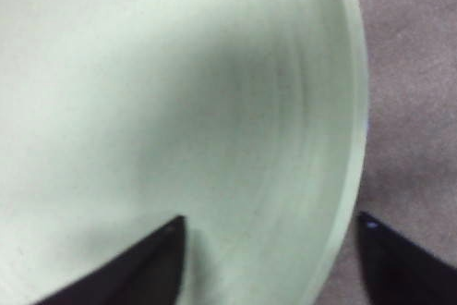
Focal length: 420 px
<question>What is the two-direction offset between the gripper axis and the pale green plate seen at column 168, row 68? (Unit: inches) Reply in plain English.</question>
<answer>Aligning the claw with the pale green plate seen at column 168, row 68 in the gripper's frame takes 1.4 in left and 1.8 in up.</answer>
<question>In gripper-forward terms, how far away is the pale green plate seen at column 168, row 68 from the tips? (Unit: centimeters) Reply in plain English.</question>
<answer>The gripper's remaining advance to be level with the pale green plate seen at column 168, row 68 is 3.3 cm.</answer>
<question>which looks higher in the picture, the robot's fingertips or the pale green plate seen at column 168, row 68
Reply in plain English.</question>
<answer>In the picture, the pale green plate seen at column 168, row 68 appears higher than the robot's fingertips.</answer>
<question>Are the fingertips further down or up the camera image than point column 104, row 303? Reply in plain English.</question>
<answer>The fingertips are further up in the camera image.</answer>
